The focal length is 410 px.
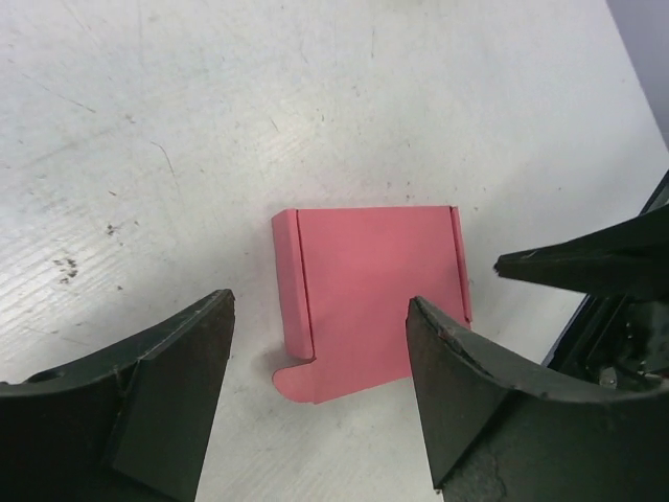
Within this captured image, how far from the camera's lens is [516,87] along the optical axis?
37.9cm

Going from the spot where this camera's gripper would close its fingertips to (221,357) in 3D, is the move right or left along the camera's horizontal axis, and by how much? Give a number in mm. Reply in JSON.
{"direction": "left", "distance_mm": 32}

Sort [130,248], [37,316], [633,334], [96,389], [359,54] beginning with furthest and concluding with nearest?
[633,334] → [359,54] → [130,248] → [37,316] → [96,389]

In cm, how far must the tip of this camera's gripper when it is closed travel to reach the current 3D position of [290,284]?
7.9

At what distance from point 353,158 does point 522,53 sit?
23.9cm

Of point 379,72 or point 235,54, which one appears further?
point 379,72

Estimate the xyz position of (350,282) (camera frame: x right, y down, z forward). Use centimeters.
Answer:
(1.0, 1.5, 23.4)

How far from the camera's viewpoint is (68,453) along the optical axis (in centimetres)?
6.0

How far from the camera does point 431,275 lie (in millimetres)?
267

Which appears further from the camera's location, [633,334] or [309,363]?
[633,334]

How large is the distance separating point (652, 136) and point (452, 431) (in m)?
0.60

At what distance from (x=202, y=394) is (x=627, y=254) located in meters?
0.19

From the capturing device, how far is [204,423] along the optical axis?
0.12 metres

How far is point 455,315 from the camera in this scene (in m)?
0.28

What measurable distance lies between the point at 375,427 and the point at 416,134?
209 mm

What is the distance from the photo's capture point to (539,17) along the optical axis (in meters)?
0.41

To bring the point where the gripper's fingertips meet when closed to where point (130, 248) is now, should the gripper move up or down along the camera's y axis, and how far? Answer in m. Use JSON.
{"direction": "up", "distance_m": 0.021}

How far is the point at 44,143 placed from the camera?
189 millimetres

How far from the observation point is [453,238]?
28.2cm

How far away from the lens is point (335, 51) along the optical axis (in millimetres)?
279

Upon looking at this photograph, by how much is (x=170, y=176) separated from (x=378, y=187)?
0.445 ft

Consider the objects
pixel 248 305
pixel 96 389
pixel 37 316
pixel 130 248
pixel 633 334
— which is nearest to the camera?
pixel 96 389

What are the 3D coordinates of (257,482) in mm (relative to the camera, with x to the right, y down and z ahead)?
(-40, 123, 220)

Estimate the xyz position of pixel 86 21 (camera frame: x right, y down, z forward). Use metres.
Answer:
(-0.124, -0.117, 0.204)

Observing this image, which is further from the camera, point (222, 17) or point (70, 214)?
point (222, 17)

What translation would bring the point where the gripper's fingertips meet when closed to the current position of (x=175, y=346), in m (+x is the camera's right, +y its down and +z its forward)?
(-0.032, 0.005, -0.052)

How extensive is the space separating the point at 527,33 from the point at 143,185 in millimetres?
390
